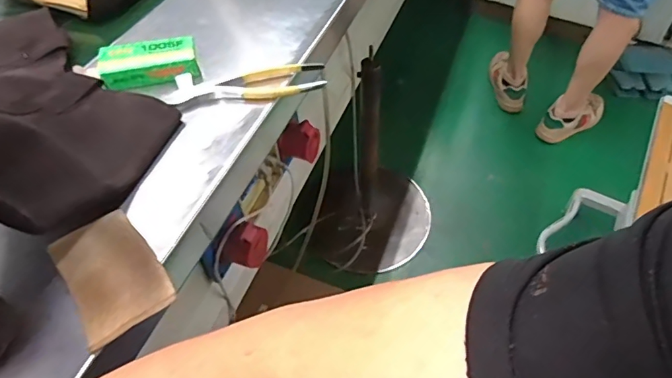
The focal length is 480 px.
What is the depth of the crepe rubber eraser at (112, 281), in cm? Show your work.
Edge pixels: (83, 225), (134, 326)
True size: about 9.5 cm
Size in pixels = sqrt((134 - 83)^2 + (326 - 225)^2) = 113 px
Depth = focal length * true size / size in pixels = 480 * 9.5 / 113 = 40.4 cm
